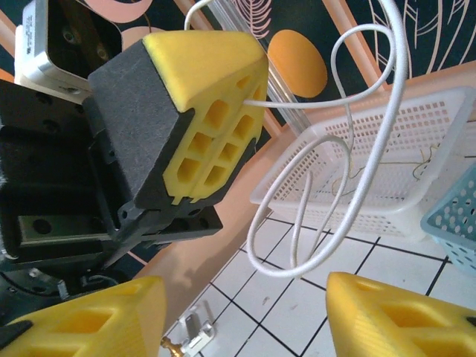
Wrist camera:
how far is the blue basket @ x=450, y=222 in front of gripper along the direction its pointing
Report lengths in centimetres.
21.2 centimetres.
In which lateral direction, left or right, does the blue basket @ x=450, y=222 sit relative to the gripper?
Right.
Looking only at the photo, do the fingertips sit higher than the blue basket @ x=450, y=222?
No.
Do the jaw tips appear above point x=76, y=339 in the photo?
Yes.
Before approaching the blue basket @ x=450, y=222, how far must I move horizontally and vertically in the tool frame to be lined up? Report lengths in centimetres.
24.2 centimetres to the right, then 11.9 centimetres down.
